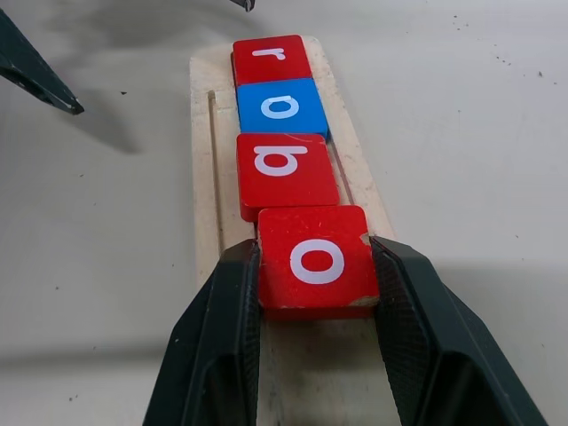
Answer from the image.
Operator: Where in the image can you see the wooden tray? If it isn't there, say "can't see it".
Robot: <229, 232>
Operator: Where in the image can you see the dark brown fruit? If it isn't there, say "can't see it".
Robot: can't see it
